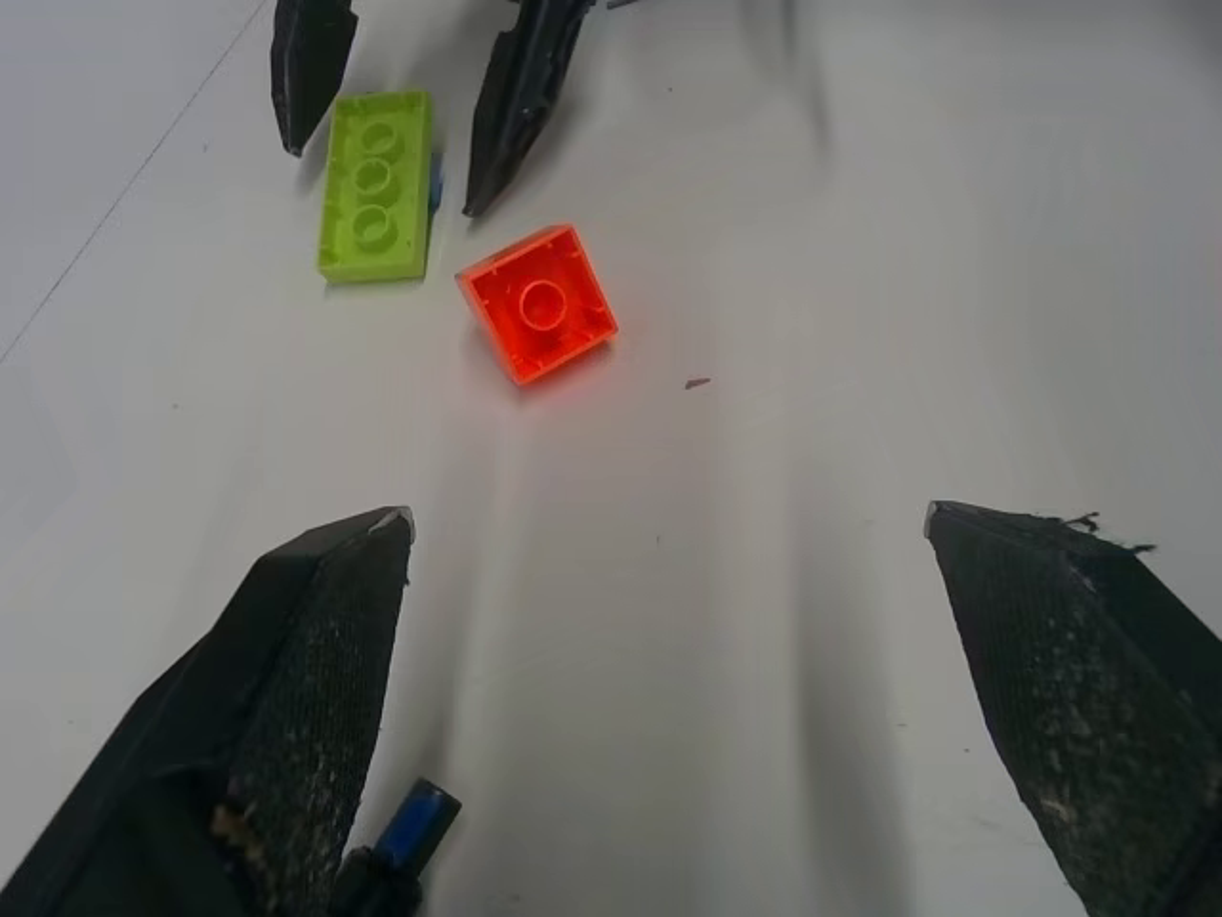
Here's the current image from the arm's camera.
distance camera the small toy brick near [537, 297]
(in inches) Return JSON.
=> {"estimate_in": 7.7}
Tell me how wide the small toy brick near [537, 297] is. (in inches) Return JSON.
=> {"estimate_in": 1.3}
